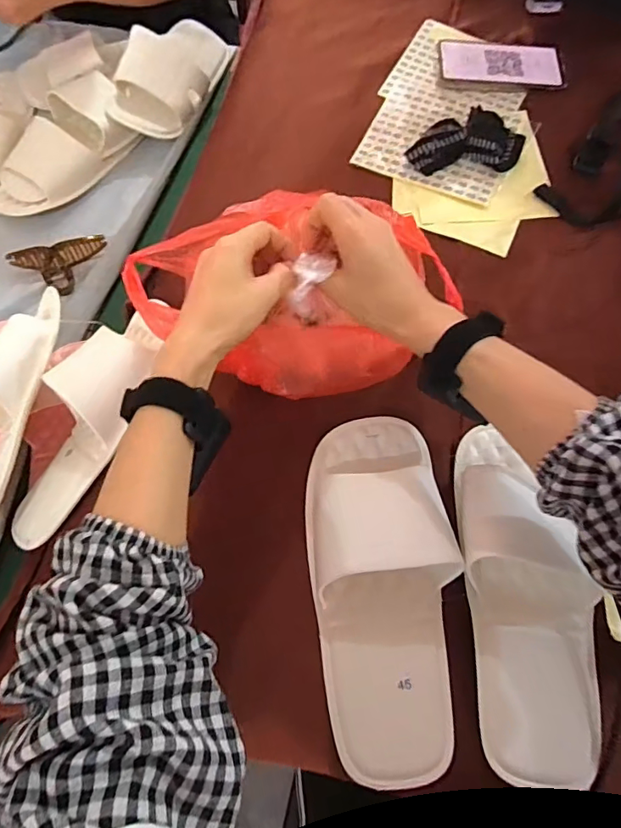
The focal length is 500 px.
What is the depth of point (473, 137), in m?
0.574
